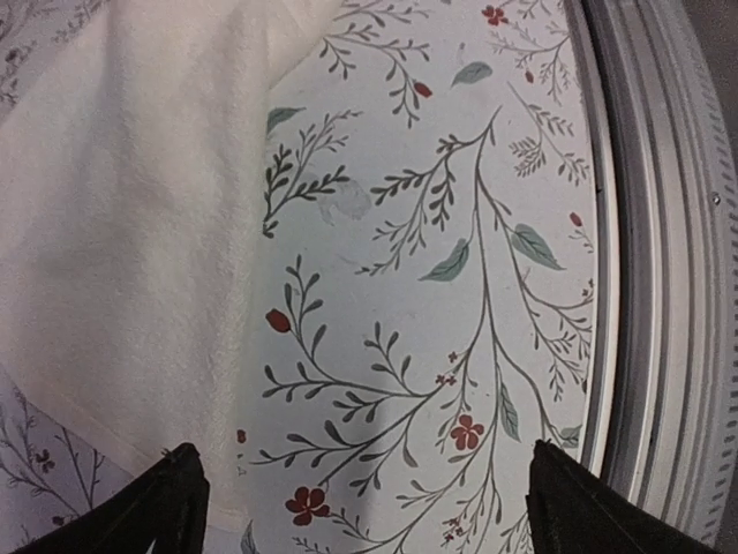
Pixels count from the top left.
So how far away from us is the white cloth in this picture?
~6.3 in.
